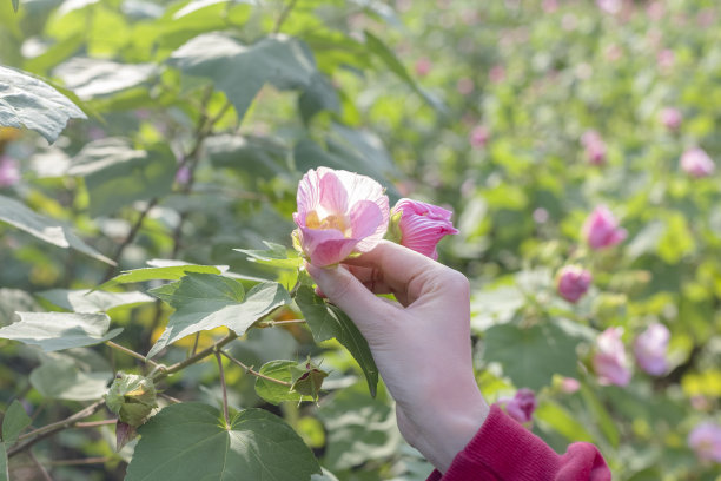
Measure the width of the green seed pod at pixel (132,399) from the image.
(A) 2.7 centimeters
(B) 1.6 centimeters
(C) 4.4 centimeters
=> A
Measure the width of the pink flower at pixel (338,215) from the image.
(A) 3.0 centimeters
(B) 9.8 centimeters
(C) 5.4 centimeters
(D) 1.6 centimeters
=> C
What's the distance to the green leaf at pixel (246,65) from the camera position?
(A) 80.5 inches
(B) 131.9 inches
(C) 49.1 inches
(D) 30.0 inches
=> D
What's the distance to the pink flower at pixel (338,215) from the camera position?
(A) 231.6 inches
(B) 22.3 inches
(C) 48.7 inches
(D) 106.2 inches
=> B
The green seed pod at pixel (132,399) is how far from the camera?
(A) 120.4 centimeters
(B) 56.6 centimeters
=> B
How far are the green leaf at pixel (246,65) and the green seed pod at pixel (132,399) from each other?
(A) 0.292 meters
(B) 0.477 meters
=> A
